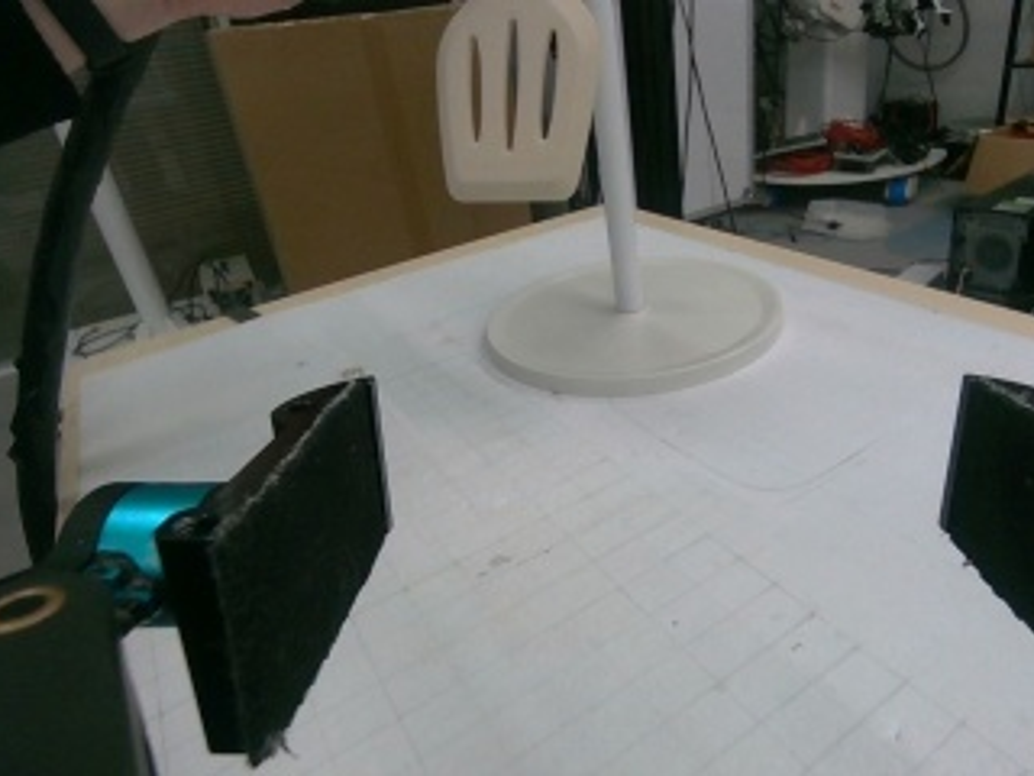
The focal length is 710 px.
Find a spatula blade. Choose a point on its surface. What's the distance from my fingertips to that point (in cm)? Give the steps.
Where the fingertips would meet: at (646, 428), depth: about 11.2 cm
Spatula blade: at (515, 98), depth: about 30.4 cm
Forward = object depth - fingertip depth = 30.4 - 11.2 = 19.2 cm
Right of the fingertips: about -4.1 cm
Down from the fingertips: about -13.1 cm
Straight-line distance = sqrt(forward^2 + right^2 + down^2) = sqrt(19.2^2 + (-4.1)^2 + (-13.1)^2) = 23.6 cm
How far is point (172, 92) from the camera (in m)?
2.010
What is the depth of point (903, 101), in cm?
305.5
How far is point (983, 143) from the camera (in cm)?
241.0
